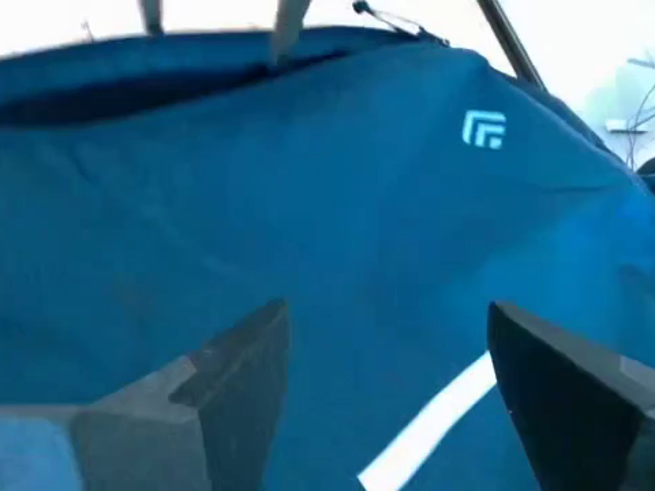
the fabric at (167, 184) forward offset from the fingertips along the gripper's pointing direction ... 10.5 centimeters
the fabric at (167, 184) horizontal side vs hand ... left
